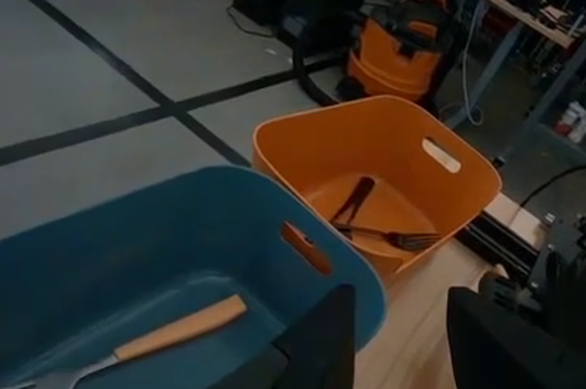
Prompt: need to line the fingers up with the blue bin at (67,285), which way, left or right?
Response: left

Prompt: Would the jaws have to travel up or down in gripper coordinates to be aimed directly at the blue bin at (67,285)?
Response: down

